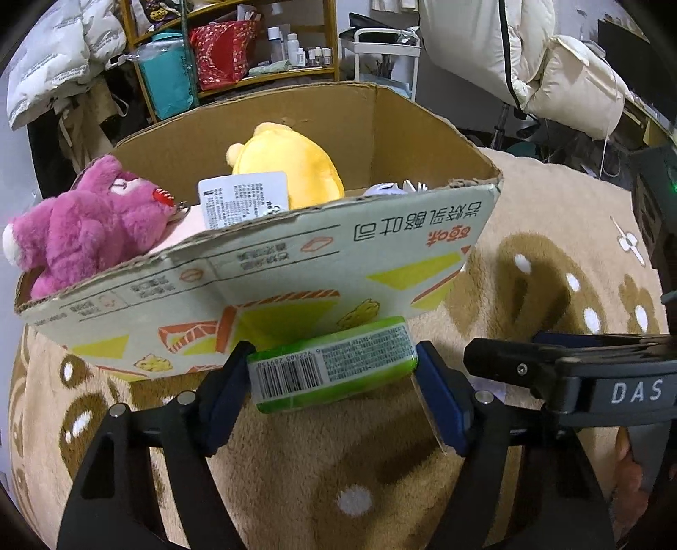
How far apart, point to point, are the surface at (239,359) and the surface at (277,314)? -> Estimated: 25 mm.
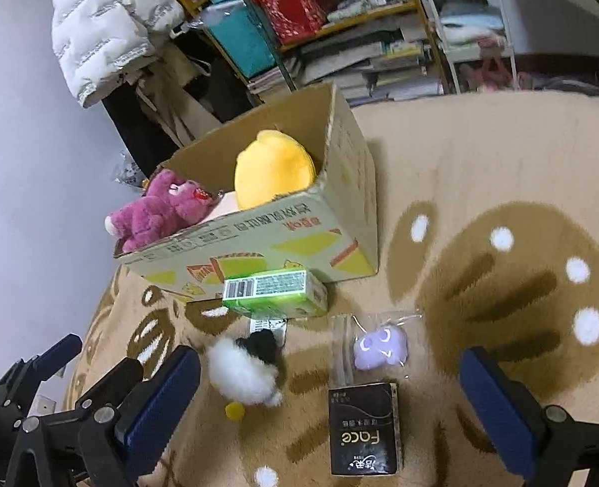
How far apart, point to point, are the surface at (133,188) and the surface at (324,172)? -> Estimated: 1329 mm.
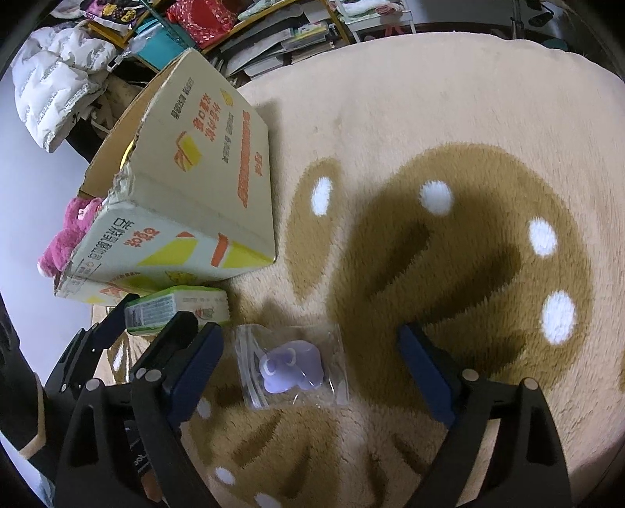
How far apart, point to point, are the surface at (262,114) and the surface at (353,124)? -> Estimated: 115 mm.
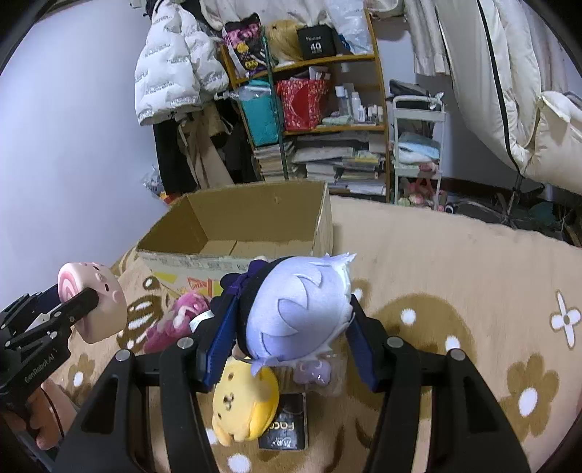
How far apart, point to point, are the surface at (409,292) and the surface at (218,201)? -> Estimated: 313 mm.
